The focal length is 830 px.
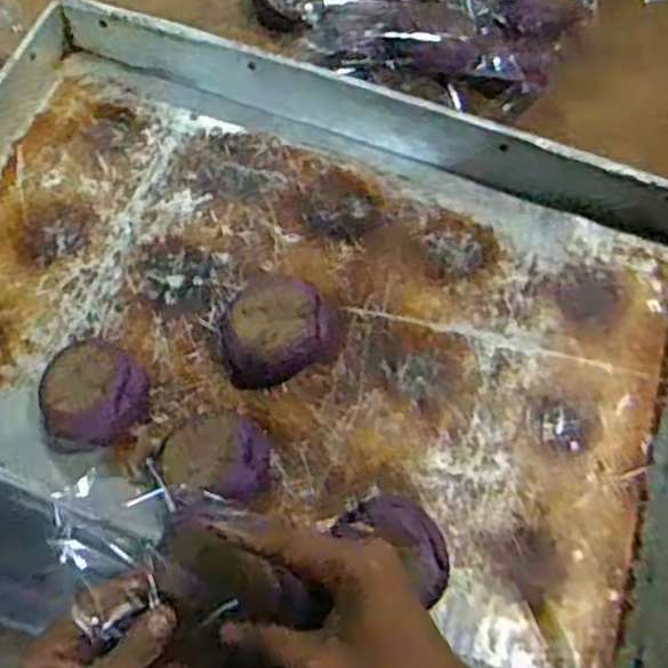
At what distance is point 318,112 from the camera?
75.2 centimetres

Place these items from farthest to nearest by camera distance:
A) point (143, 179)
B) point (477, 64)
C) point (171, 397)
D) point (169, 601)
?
1. point (477, 64)
2. point (143, 179)
3. point (171, 397)
4. point (169, 601)

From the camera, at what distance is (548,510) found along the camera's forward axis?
652mm

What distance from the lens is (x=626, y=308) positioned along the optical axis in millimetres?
724

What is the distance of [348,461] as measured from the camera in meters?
0.646

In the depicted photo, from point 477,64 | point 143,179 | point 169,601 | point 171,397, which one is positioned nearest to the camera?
point 169,601

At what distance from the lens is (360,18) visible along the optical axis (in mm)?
836

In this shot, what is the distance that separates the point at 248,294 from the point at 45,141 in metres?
0.245

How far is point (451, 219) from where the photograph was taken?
28.93 inches

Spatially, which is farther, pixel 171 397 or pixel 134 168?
pixel 134 168

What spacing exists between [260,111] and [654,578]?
487 mm

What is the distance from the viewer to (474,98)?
0.813m

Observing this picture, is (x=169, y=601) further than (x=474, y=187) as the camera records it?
No

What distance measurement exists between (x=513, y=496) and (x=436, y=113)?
31.8 centimetres

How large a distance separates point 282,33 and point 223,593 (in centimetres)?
61.1

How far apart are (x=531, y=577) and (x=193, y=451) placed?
0.828 ft

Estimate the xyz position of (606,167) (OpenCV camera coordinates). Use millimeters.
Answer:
(225, -140, 710)

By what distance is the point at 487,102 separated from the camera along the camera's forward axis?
2.666ft

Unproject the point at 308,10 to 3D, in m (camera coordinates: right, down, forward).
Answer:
(-0.025, -0.341, 0.848)

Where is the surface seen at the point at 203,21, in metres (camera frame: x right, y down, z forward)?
(-0.138, -0.335, 0.849)

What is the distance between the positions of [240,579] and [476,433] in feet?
0.917

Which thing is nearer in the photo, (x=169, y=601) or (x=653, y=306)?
(x=169, y=601)

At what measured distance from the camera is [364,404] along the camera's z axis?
666 mm
